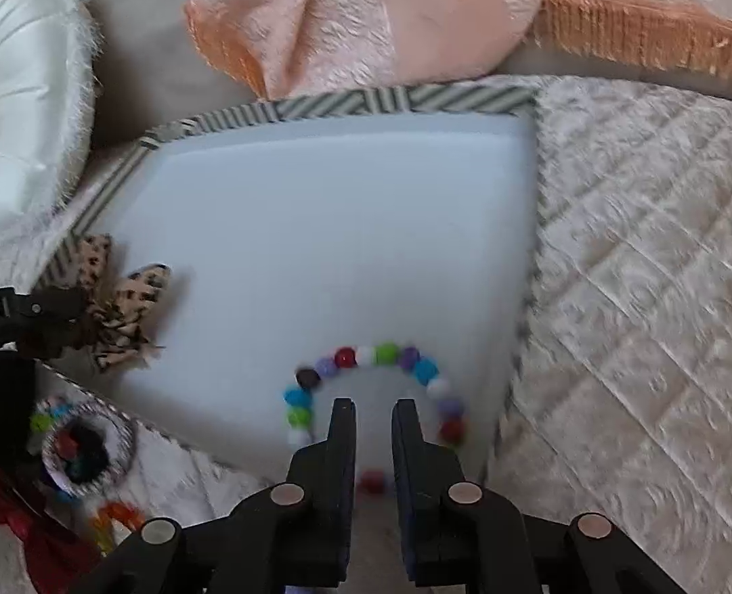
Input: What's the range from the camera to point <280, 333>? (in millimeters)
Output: 195 mm
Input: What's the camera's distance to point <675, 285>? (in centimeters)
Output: 15.7 cm
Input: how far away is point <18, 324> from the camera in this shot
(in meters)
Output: 0.182 m
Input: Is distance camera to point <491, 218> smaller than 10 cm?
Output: no
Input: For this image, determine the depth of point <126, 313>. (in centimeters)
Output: 21.8 cm
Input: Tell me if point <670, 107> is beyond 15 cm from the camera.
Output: yes
